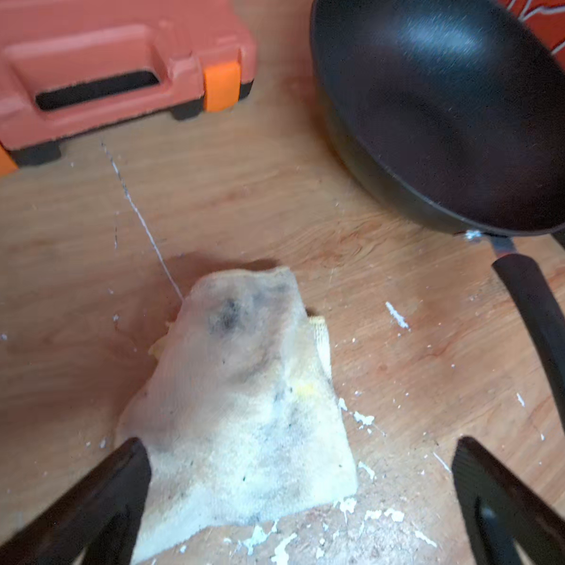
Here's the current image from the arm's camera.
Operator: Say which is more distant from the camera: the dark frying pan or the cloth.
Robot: Looks like the dark frying pan.
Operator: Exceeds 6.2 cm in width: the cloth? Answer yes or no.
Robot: Yes
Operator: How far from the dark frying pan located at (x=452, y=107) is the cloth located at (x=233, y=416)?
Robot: Roughly 40.6 cm in a straight line.
